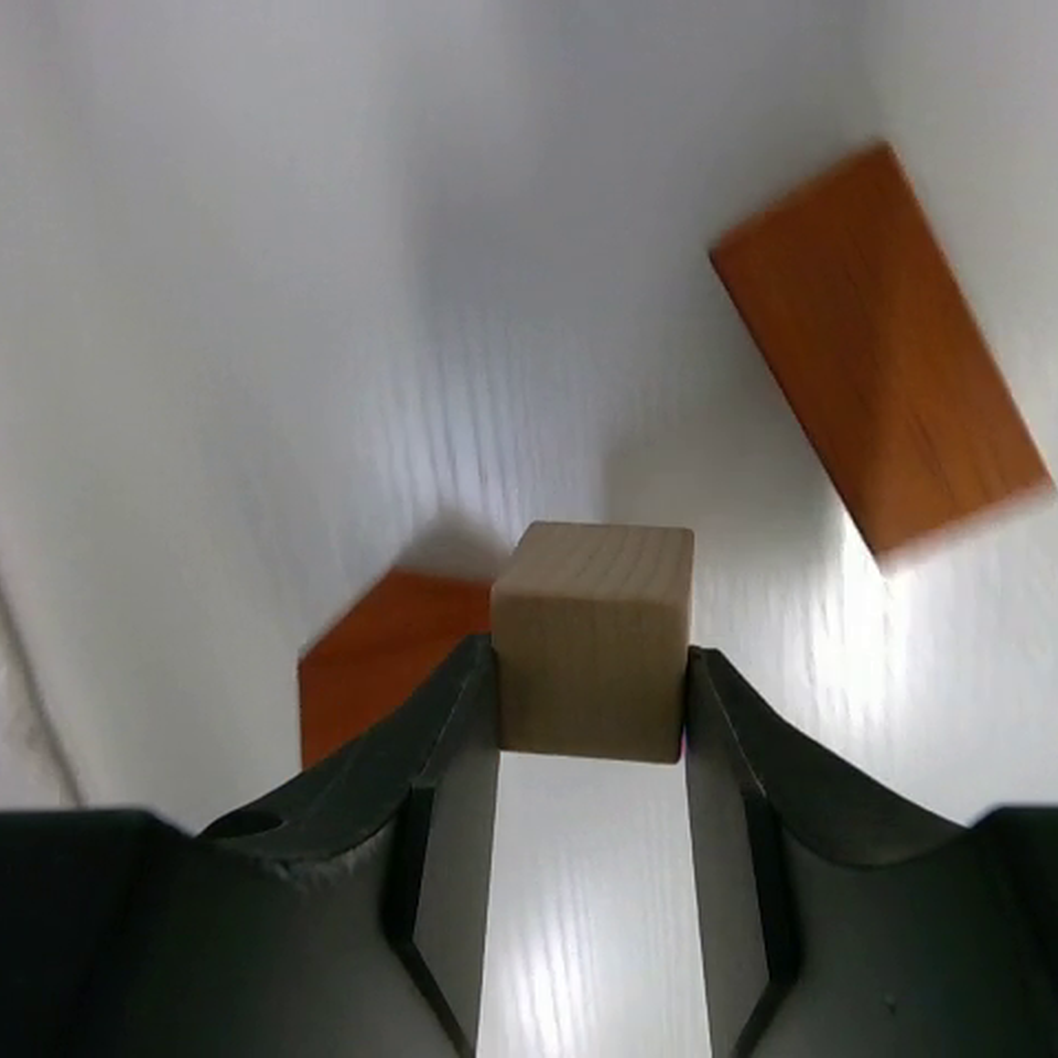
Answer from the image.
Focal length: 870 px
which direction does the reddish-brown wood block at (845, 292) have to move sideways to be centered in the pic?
Left.
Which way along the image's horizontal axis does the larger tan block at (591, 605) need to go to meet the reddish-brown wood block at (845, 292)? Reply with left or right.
Right.
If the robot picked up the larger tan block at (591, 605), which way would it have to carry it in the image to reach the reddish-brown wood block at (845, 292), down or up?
Up.
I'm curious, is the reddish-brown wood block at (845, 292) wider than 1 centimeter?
Yep.
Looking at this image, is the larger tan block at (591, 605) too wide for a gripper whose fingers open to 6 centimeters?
Nope.
